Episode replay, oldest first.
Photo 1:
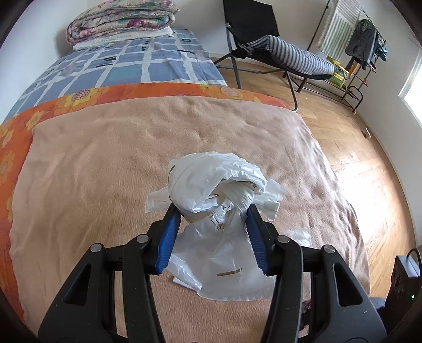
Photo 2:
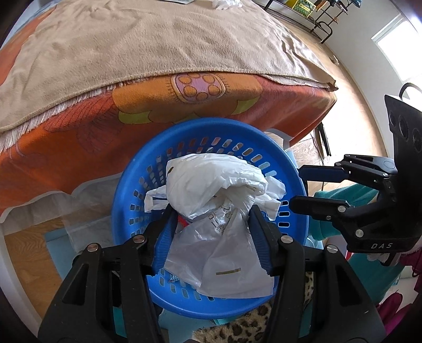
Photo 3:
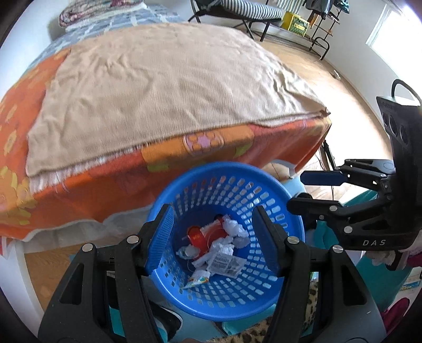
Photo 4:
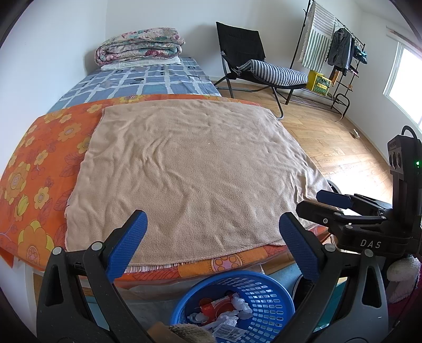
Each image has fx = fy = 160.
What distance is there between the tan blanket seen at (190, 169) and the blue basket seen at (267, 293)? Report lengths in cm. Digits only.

34.8

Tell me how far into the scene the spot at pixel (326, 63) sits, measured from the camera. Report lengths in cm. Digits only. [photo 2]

122.0

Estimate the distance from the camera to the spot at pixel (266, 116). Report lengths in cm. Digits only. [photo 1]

33.4

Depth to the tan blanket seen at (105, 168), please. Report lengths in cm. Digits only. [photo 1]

18.4

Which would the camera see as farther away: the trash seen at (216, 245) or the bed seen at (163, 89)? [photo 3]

trash

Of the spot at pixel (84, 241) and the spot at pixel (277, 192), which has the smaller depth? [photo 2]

spot at pixel (277, 192)

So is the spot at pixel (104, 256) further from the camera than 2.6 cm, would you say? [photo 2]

Yes

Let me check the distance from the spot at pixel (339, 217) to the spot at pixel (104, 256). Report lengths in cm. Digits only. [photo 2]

15.5

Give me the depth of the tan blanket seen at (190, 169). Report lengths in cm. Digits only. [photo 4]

34.8

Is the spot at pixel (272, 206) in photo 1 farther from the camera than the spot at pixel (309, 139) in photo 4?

No

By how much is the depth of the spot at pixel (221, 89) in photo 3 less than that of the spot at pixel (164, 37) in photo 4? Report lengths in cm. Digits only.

64.7

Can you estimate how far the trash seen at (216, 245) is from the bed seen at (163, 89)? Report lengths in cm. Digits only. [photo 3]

35.3

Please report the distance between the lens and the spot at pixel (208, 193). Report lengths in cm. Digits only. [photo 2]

8.4

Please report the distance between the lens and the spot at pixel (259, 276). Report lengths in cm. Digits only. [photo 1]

9.7

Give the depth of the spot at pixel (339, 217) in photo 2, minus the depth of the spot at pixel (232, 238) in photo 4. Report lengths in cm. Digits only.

-17.4

